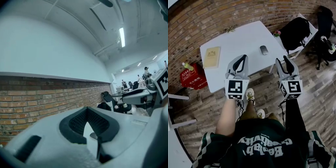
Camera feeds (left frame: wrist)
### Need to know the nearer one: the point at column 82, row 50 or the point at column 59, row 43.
point at column 59, row 43

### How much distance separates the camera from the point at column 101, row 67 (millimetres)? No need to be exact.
2353

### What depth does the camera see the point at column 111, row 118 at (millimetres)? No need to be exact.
60

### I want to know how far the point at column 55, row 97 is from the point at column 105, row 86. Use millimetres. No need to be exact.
2276

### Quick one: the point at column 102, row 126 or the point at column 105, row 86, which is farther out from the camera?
point at column 105, row 86

